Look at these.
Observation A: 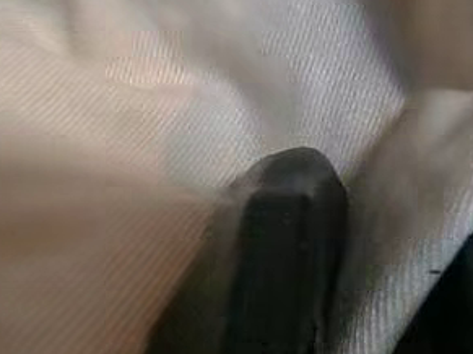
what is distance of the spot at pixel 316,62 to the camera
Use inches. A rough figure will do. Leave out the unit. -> 4
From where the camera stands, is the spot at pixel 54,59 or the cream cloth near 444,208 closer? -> cream cloth near 444,208
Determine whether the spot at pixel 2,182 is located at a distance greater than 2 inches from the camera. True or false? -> True.
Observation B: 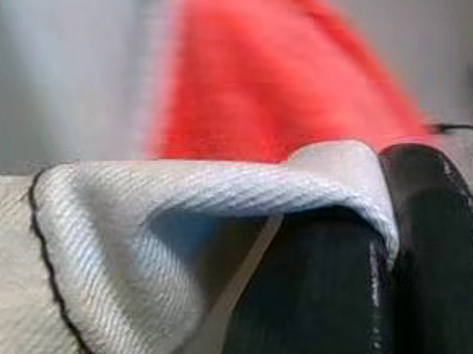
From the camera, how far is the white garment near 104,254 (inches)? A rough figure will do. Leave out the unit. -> 3
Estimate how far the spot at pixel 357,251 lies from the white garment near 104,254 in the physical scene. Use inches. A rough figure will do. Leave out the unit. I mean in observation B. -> 1
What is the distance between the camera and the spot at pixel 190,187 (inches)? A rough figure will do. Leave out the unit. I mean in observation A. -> 4
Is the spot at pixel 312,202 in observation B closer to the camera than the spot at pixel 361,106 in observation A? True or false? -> True.
